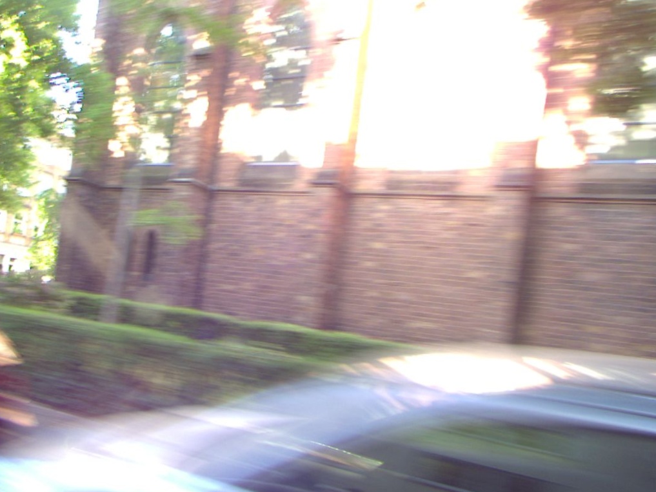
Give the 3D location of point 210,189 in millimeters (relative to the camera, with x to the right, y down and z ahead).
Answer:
(-3888, -1814, 20944)

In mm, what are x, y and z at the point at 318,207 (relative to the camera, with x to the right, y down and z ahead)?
(-320, -1013, 18255)

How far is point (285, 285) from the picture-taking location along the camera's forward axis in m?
19.6

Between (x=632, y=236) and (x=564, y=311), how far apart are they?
2201 millimetres

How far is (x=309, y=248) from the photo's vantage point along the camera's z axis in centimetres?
1816

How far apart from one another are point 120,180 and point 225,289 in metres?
6.07

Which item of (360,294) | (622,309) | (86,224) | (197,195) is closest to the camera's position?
(622,309)

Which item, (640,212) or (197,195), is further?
(197,195)

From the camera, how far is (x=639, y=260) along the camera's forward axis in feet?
53.4

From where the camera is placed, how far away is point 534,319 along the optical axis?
55.3 ft

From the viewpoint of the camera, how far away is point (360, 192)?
62.3 ft

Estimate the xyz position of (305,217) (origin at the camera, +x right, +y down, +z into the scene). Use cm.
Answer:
(-72, -83, 1967)

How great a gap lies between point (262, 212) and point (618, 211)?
31.6 ft

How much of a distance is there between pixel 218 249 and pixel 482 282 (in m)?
8.23

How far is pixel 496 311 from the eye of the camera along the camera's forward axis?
16.0m

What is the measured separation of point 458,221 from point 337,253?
11.0 feet

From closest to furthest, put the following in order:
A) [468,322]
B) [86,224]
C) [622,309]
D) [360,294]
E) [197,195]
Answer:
[622,309] → [468,322] → [360,294] → [197,195] → [86,224]

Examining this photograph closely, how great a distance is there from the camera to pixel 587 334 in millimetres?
16395

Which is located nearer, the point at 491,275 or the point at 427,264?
the point at 491,275

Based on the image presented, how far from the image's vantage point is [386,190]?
18835 millimetres

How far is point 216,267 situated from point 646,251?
11.8m

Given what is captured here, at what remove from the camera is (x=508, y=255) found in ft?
53.0

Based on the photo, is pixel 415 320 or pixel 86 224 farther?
pixel 86 224
